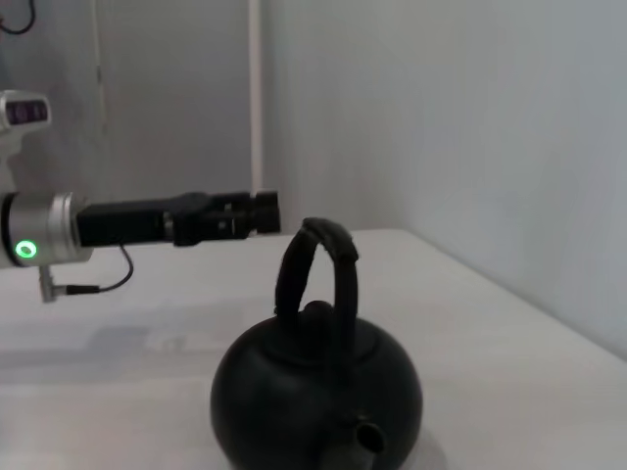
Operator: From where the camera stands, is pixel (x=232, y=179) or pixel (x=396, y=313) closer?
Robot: pixel (x=396, y=313)
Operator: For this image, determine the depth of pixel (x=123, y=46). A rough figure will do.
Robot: 134 cm
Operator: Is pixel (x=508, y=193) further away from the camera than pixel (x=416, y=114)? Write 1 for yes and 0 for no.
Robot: 0
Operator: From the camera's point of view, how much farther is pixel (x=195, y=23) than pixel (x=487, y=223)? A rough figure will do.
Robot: 65 cm
